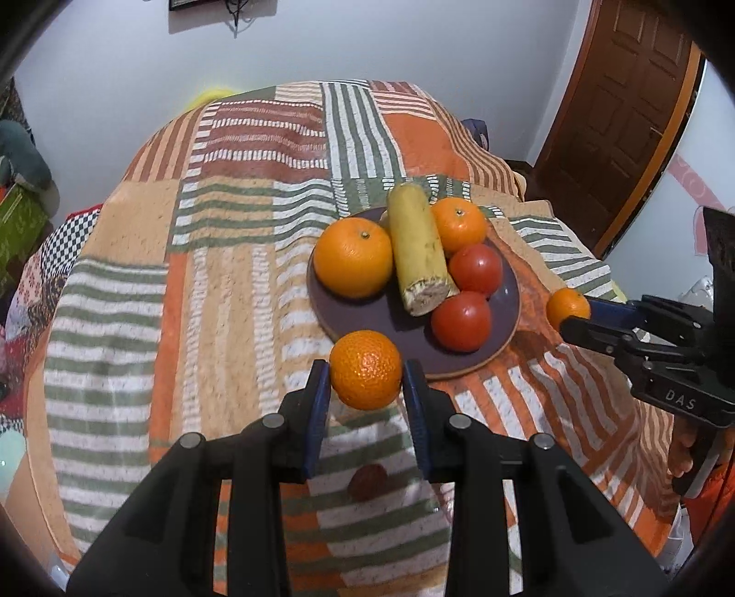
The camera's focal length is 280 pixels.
The distance between the lens and the spot at <568, 260> is 31 cm.
Of the spot at <446, 214> and the spot at <476, 121>, the shallower in depth is the spot at <446, 214>.
The 3D distance between the spot at <257, 500> and the spot at <189, 171> comes to 36 cm.
The straight-line distance between the spot at <568, 260> and the spot at <161, 165> is 55 cm.
